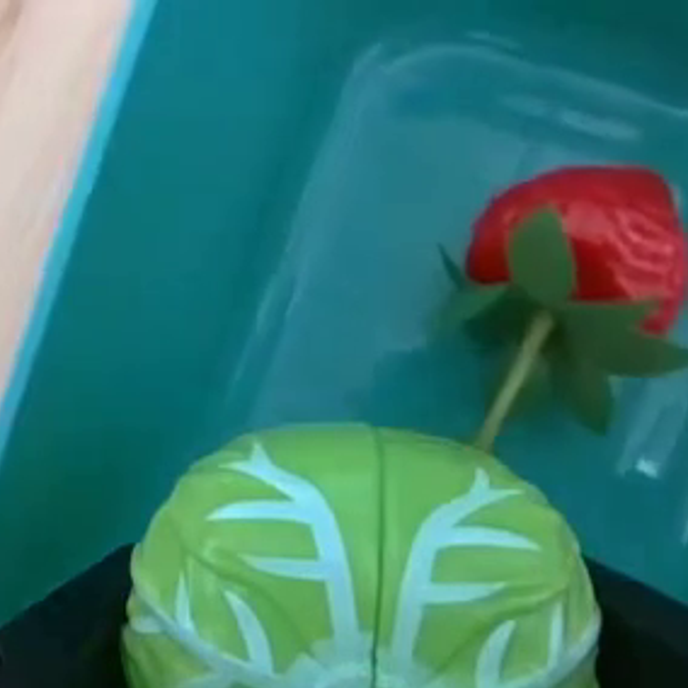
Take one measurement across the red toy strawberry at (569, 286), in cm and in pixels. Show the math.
Real span ≈ 4.2 cm
Edge pixels: (551, 173), (593, 427)
Apparent span = √((593 − 551)² + (427 − 173)²) = 257 px
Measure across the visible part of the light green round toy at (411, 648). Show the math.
Real span ≈ 4.7 cm
Edge pixels: (127, 648), (594, 648)
Apparent span = 594 − 127 = 467 px
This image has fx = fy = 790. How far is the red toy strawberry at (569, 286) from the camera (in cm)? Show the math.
Distance from the camera = focal length × real span / apparent span = 790 × 4.2 / 257 = 12.9 cm
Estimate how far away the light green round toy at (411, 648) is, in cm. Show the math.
Distance from the camera = focal length × real span / apparent span = 790 × 4.7 / 467 = 8.0 cm
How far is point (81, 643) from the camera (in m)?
0.075
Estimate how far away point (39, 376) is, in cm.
10.7
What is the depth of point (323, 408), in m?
0.150
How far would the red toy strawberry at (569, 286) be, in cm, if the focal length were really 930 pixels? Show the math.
Distance from the camera = focal length × real span / apparent span = 930 × 4.2 / 257 = 15.2 cm
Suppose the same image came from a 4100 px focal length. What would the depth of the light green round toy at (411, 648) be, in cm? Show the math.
Distance from the camera = focal length × real span / apparent span = 4100 × 4.7 / 467 = 41.3 cm
